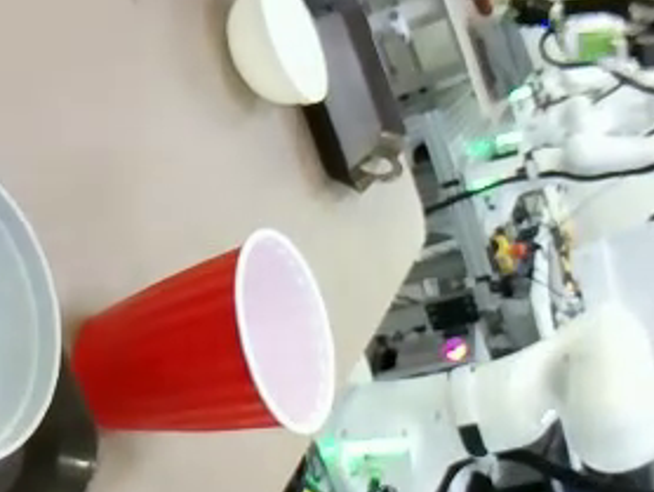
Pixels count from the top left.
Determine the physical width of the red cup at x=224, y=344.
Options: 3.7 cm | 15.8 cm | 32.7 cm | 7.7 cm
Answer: 7.7 cm
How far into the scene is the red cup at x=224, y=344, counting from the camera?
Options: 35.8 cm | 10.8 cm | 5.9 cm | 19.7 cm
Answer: 35.8 cm
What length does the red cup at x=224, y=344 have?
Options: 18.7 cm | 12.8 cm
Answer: 12.8 cm
